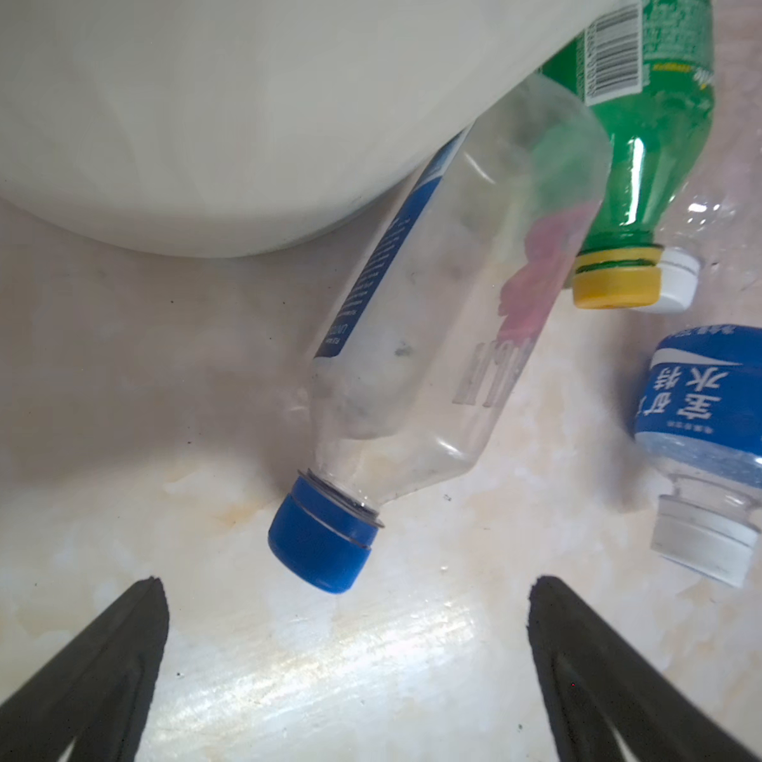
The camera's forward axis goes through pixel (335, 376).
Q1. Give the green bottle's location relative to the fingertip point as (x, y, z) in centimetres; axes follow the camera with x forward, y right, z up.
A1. (4.8, 9.8, 14.4)

